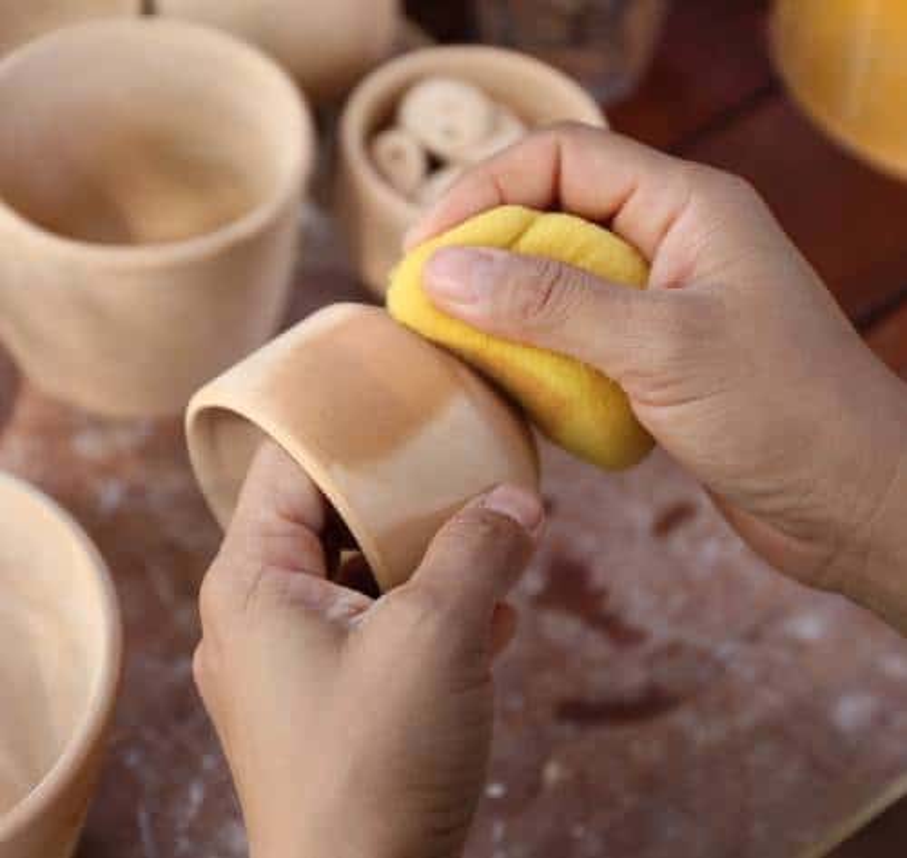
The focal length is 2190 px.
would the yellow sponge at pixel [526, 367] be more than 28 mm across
Yep
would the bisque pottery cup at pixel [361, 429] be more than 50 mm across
Yep
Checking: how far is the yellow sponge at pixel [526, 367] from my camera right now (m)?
0.521 m or so.
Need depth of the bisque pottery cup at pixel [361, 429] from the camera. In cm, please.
Its depth is about 50.0 cm.
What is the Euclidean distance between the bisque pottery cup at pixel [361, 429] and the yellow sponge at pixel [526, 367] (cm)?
Close to 4.6 cm.
